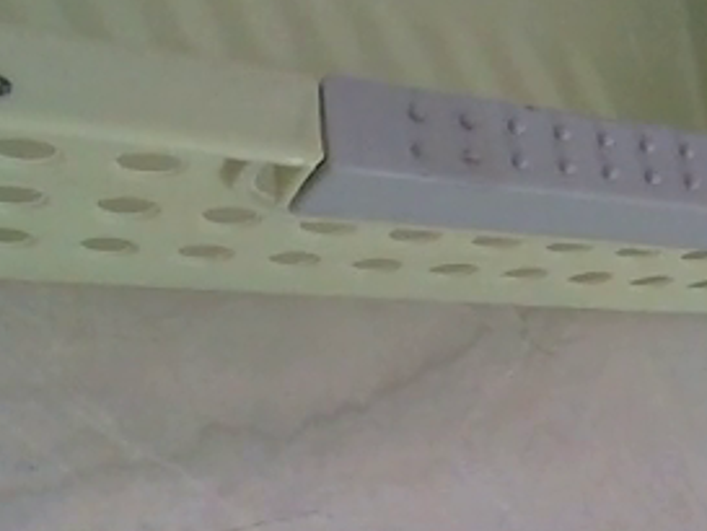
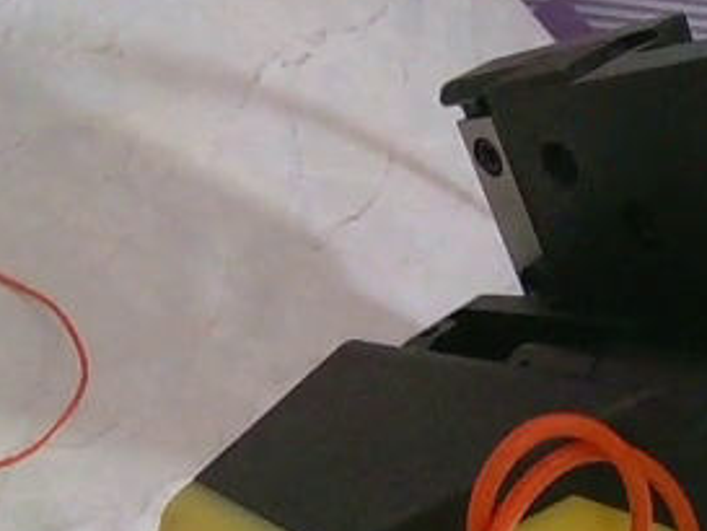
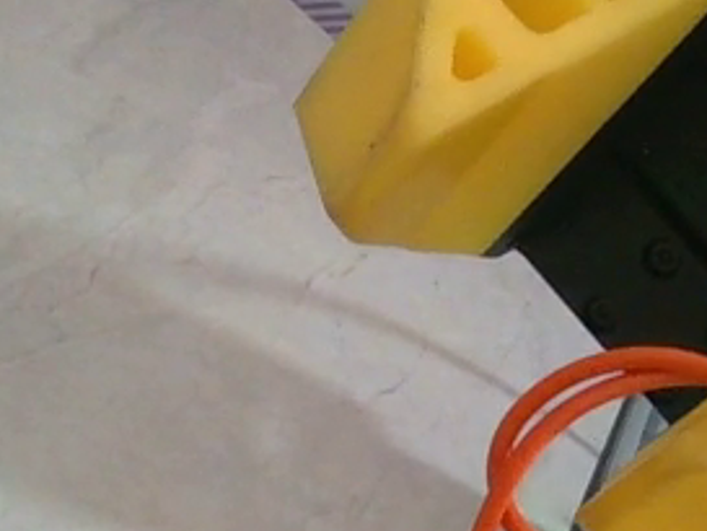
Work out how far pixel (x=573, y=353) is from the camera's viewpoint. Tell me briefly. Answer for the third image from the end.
Roughly 21.2 cm from the viewpoint.
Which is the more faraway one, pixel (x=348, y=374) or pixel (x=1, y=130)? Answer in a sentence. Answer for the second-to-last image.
Pixel (x=1, y=130), it's more distant.
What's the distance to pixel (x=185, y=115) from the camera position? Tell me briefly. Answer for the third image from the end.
About 10.3 cm.
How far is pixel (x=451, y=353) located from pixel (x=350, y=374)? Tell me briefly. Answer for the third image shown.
Straight line: 7.6 cm.
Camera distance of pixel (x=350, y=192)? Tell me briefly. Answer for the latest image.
Looks like 9.9 cm.
